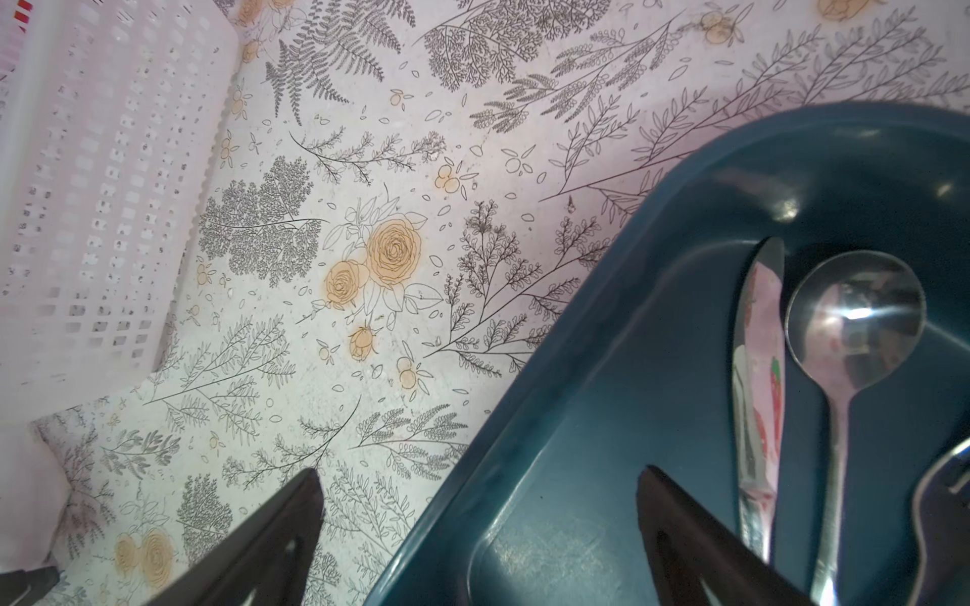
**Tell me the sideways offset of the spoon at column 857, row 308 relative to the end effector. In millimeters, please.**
134 mm right

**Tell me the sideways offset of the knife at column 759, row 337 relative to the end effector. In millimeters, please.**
111 mm right

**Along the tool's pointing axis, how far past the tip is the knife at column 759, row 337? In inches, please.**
1.9 in

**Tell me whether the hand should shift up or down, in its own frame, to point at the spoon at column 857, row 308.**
up

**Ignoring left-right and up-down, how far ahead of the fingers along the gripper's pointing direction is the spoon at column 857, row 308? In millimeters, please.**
41 mm

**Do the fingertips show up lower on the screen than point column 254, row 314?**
yes

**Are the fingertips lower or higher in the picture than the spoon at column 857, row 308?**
lower

